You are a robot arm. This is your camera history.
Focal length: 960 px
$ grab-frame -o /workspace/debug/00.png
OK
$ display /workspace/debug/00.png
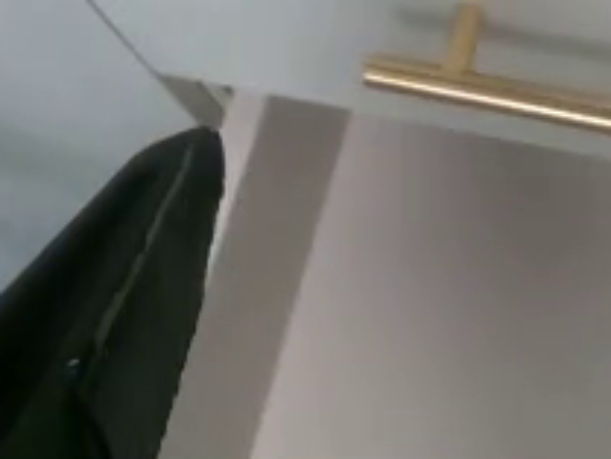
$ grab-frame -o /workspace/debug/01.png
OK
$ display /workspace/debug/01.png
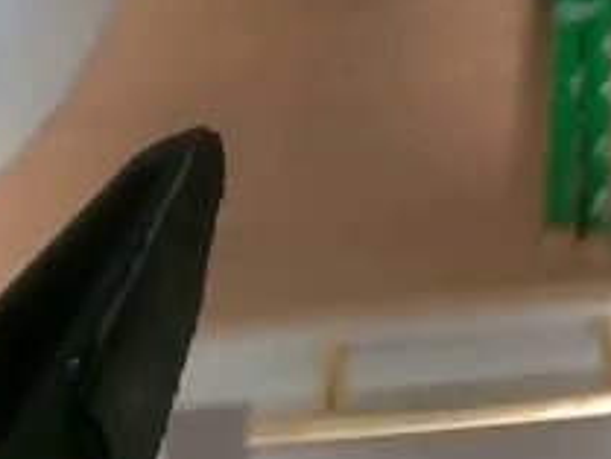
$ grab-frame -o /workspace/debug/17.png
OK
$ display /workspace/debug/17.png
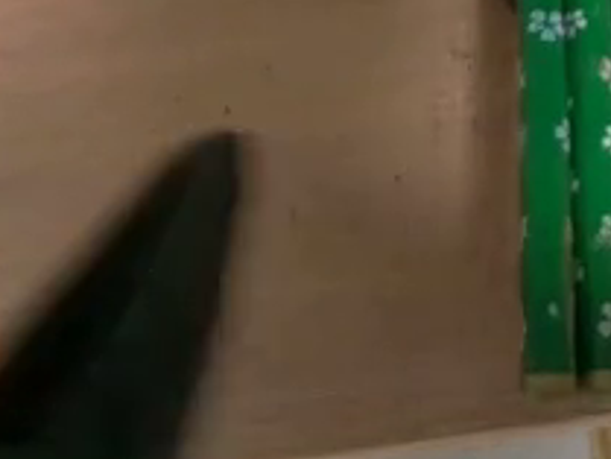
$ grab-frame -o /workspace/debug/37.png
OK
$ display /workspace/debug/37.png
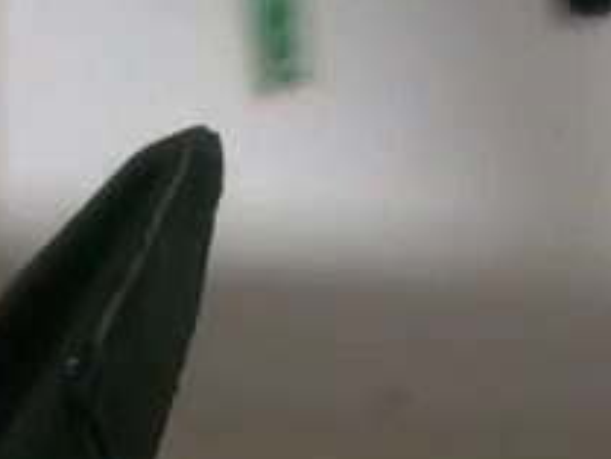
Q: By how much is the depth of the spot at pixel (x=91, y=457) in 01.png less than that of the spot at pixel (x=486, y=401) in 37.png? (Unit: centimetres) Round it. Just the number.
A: 25
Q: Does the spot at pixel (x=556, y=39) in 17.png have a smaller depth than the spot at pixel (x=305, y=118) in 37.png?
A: Yes
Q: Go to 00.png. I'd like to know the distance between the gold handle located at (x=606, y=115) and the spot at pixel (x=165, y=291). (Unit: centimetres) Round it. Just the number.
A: 21
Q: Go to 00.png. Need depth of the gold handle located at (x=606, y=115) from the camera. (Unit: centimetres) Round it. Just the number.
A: 29
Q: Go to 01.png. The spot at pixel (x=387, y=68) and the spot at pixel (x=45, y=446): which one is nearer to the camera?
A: spot at pixel (x=45, y=446)
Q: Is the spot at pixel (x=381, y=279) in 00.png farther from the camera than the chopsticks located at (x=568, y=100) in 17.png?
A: Yes
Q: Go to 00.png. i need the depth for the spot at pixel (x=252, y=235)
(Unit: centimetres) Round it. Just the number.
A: 50
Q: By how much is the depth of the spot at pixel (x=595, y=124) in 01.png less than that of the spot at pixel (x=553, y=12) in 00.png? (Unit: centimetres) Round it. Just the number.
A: 9
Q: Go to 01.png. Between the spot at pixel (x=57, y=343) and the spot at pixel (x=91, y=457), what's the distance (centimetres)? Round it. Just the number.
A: 1
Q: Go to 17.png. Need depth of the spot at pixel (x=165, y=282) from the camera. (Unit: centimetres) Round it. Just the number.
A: 10
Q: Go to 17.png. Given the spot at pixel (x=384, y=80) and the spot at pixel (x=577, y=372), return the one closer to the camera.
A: spot at pixel (x=577, y=372)
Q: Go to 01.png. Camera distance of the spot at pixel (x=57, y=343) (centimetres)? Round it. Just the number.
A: 9
